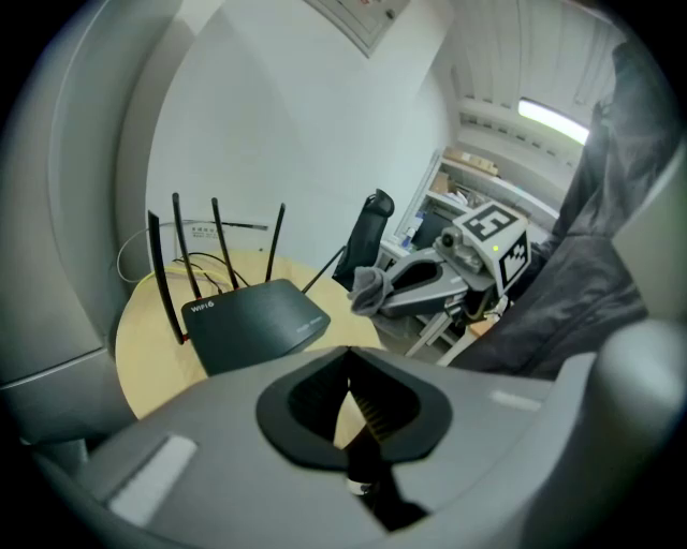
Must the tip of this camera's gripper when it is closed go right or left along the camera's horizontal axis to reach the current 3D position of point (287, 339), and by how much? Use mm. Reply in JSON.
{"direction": "left", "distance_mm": 110}

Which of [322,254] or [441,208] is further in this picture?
[441,208]

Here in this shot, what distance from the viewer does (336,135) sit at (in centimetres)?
54.2

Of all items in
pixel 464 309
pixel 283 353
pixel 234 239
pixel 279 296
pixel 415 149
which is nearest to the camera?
pixel 464 309

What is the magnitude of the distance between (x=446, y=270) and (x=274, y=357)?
268mm

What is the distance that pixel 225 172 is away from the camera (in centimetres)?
36.7

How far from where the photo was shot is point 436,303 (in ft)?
0.53

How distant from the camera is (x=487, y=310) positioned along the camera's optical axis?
154 mm

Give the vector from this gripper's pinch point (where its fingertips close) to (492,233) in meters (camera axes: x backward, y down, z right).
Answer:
(-0.024, -0.096, 0.146)

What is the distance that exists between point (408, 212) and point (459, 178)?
0.82 meters

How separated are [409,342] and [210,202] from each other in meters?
2.03

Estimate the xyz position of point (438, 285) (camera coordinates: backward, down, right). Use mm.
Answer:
(-164, 14, 102)

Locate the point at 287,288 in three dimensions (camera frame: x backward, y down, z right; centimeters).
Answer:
(-37.7, 3.8, -14.2)

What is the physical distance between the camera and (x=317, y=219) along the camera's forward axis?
2.401ft

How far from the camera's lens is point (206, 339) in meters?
0.19

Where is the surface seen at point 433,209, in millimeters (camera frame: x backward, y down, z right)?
(-1816, -804, 1092)

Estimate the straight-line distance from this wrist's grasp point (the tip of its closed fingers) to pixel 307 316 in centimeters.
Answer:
23.9

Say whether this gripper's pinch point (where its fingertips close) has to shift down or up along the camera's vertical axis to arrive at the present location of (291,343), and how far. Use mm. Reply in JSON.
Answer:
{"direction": "down", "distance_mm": 67}

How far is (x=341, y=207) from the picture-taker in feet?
2.63

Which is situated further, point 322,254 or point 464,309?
point 322,254

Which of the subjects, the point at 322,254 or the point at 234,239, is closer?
the point at 234,239

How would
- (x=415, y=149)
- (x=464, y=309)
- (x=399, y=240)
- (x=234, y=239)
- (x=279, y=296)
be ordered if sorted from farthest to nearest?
(x=399, y=240) > (x=415, y=149) > (x=234, y=239) > (x=279, y=296) > (x=464, y=309)

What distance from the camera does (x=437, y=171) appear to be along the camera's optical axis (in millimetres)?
1456

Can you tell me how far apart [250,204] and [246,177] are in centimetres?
9.1

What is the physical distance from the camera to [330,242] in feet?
2.90

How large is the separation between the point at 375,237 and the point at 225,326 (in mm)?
1160

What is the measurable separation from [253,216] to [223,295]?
35.2cm
